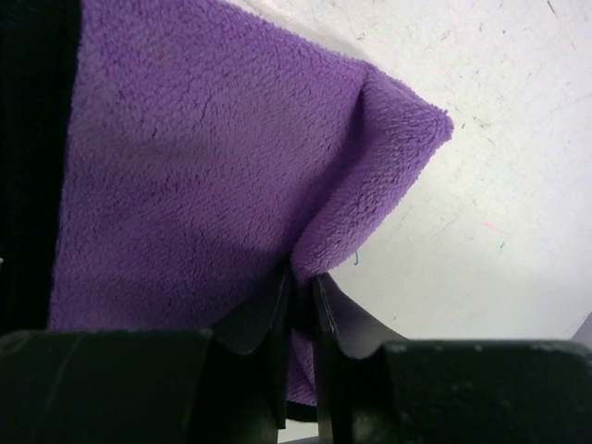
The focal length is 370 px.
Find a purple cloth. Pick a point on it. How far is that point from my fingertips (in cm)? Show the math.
Where the fingertips would meet: pixel (300, 271), depth ≈ 14.9 cm
Purple cloth: pixel (235, 148), depth ≈ 10.8 cm
Forward = object depth - fingertip depth = 10.8 - 14.9 = -4.1 cm
Right of the fingertips ≈ -1.9 cm
Down from the fingertips ≈ -4.2 cm
Distance = √(forward² + right² + down²) = √((-4.1)² + (-1.9)² + (-4.2)²) = 6.2 cm
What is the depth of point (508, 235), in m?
0.24
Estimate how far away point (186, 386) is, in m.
0.03
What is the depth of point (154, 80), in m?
0.09
